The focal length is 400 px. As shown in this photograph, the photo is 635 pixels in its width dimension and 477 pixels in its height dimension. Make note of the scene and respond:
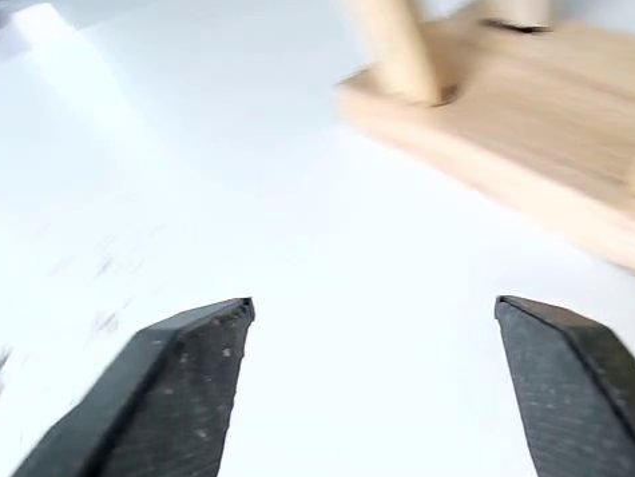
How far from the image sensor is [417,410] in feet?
0.44

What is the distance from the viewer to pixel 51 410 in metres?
0.17

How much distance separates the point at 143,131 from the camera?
316 millimetres

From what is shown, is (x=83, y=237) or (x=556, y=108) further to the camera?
(x=83, y=237)

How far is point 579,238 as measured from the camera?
0.546 feet

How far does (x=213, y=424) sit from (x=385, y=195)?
0.525 ft

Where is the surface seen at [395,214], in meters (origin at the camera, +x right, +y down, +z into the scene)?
(0.039, -0.012, 0.204)

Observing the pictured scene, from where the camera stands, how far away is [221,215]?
23.6 centimetres

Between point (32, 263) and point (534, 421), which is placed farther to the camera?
point (32, 263)

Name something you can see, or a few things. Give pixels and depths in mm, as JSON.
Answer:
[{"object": "seat board", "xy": [618, 110], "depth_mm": 186}]

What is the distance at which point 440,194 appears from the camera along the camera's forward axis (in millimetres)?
208

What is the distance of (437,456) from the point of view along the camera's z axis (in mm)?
122

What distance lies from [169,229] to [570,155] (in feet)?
0.68

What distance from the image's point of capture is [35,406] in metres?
0.18

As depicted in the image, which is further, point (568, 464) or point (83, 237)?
point (83, 237)

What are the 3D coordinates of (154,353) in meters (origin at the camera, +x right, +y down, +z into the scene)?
(-0.026, 0.019, 0.067)

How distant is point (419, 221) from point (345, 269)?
45 millimetres

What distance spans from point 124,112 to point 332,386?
0.938 ft
